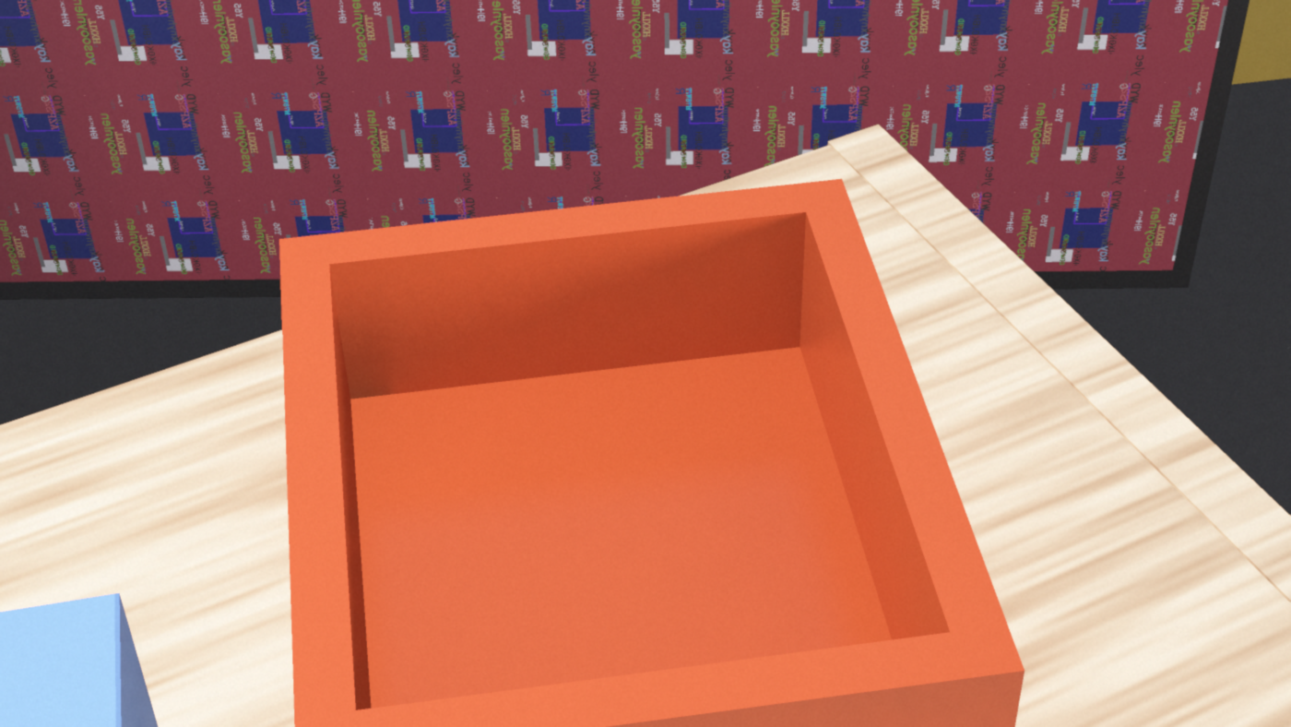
- Along the viewing direction, how far away is the tray at x=623, y=478? No need to be exact.
- 29 cm.
- What depth would a depth sensor at the camera report for the point at x=1154, y=296? No need to be exact.
- 111 cm.
- Tell me how far it is between the tray at x=623, y=478 and the point at x=91, y=409. No need to be exact.
- 8 cm.
- From the camera, how far is the point at x=1077, y=267? No need to be exact.
- 91 cm.
- Let me know the depth of the point at x=4, y=409. No need to be exact.
- 106 cm.
- Need depth of the point at x=91, y=409 from the camera. No need to be exact.
- 31 cm.
